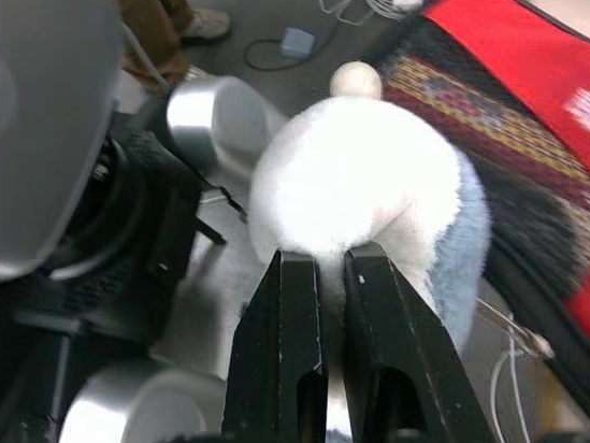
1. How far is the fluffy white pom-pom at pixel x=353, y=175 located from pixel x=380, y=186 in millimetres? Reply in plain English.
The distance is about 7 millimeters.
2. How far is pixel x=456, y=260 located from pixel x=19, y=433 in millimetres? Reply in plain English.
The distance is about 286 millimeters.
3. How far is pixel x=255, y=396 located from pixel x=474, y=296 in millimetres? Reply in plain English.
The distance is about 78 millimeters.
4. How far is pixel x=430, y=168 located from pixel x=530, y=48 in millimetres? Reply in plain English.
The distance is about 120 millimeters.
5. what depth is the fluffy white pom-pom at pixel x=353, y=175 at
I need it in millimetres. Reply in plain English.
Roughly 92 millimeters.
